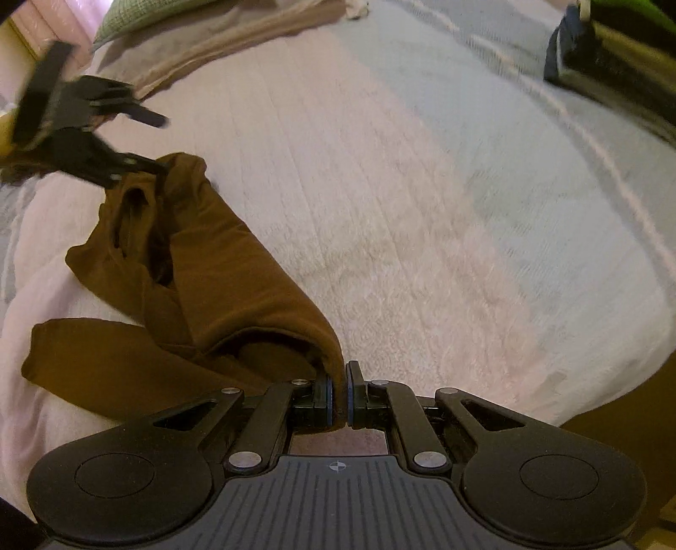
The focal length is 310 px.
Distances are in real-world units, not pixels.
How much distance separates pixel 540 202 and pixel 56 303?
26.96 inches

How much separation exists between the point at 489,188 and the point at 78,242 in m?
0.584

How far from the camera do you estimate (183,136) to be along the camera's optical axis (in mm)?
415

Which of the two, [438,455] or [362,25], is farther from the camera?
[362,25]

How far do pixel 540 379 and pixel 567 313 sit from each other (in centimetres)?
8.3

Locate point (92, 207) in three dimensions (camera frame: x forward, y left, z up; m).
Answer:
(0.396, 0.381, 0.136)

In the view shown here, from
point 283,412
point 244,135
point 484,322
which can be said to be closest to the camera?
point 283,412

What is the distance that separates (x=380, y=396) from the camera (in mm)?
97

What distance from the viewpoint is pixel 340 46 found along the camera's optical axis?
45.9 cm

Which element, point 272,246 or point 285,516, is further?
point 272,246

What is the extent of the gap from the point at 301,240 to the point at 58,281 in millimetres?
389

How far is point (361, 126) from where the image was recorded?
14.94 inches

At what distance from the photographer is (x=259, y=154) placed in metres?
0.379

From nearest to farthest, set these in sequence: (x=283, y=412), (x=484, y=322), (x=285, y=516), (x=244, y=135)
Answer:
1. (x=285, y=516)
2. (x=283, y=412)
3. (x=484, y=322)
4. (x=244, y=135)

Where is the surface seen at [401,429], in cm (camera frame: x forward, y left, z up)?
(6.8, -1.7, -3.2)

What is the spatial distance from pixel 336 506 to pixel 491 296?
299 millimetres

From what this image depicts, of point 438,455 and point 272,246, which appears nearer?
point 438,455

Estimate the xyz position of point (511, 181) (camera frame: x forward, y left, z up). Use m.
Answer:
(0.331, -0.229, 0.138)

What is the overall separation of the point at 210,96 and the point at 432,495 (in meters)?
0.589

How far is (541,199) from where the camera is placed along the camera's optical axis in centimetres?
32.1

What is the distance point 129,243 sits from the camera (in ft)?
1.021

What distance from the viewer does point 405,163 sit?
351mm

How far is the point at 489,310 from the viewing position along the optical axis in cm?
28.9
